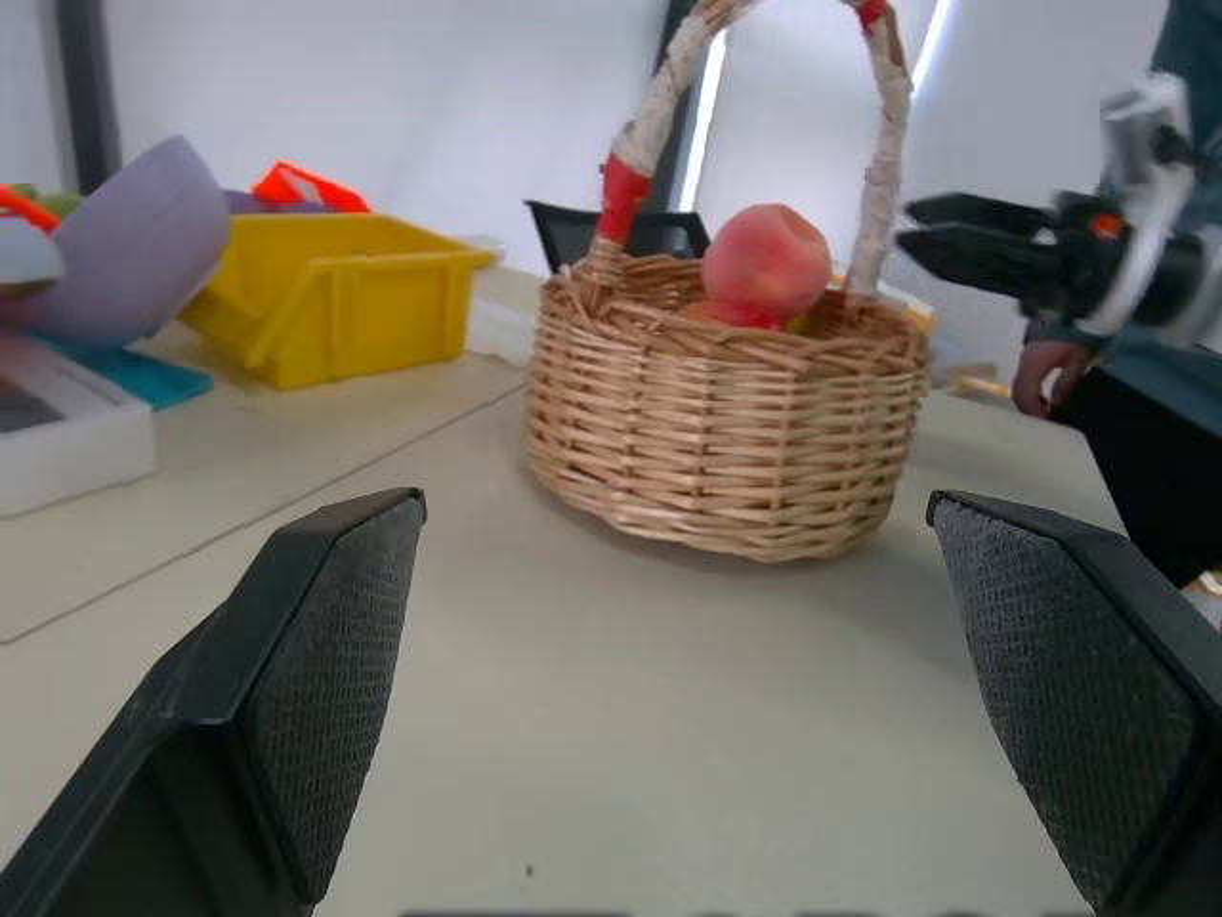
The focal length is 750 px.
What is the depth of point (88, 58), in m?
0.773
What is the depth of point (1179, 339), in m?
0.355
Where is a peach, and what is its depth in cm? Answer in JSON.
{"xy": [770, 258], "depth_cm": 38.1}
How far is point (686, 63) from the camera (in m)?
0.307
